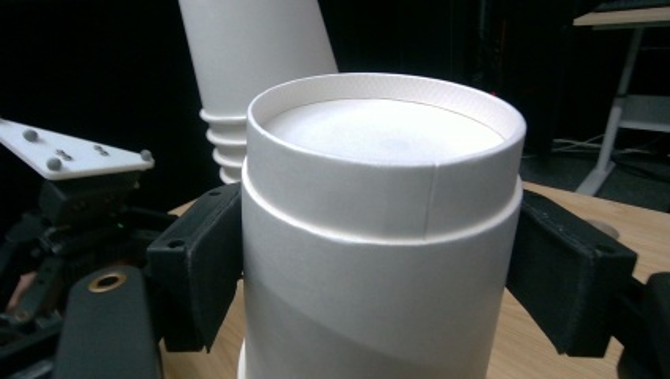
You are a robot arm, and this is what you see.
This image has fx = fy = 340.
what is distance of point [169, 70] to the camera Roughly 108.5cm
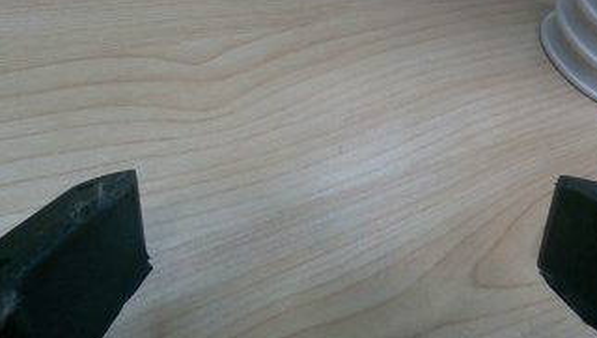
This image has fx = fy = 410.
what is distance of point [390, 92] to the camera Roughly 17.2cm
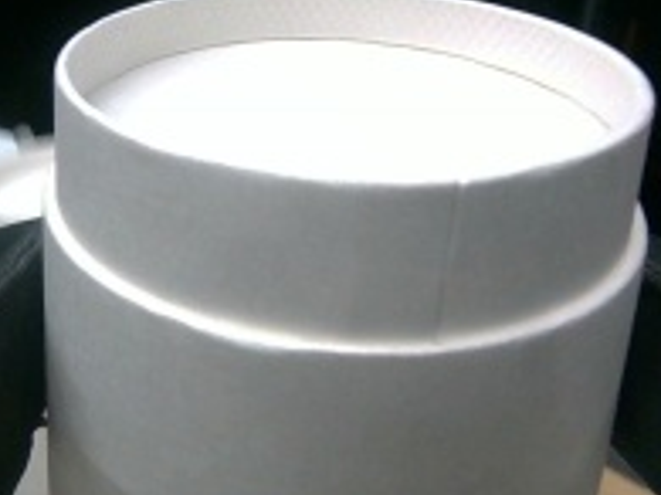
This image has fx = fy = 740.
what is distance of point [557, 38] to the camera Roughly 8.8cm
